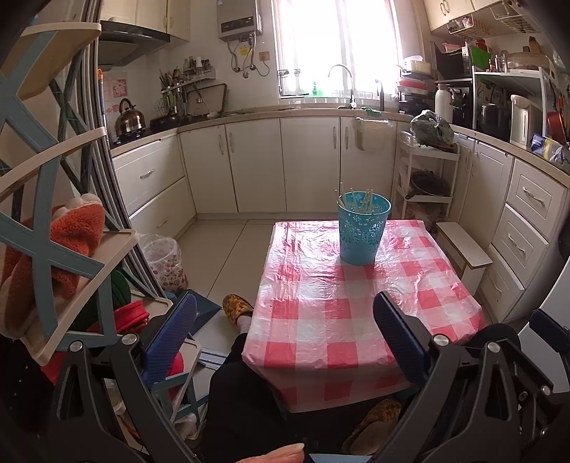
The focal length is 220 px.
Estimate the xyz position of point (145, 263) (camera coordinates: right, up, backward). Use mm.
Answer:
(-390, -92, -528)

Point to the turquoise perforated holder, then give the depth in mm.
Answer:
[363, 232], 478 mm

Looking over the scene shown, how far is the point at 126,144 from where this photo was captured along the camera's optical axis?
34.41 inches

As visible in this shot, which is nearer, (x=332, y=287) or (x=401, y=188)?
(x=332, y=287)

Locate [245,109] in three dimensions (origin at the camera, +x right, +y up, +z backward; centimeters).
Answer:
(-32.0, 103.1, -164.1)

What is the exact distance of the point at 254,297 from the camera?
104.0cm

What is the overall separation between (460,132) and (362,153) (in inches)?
26.77

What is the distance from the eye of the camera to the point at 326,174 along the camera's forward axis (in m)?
1.382

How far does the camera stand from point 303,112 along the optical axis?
3.896 ft

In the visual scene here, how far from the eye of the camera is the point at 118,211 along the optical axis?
1.404 ft

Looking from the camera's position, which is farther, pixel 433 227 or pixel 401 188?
pixel 401 188

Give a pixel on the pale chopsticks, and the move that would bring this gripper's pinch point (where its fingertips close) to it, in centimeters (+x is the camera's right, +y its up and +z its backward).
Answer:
[366,201], offset (21.8, 11.3, -41.2)

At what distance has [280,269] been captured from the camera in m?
0.551

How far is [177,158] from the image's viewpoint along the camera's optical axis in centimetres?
138.0

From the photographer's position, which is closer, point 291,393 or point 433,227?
point 291,393

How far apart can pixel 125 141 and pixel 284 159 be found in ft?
3.659

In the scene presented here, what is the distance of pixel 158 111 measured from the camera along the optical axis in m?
1.574

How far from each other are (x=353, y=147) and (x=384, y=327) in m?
1.349

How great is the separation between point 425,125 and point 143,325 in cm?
136.5
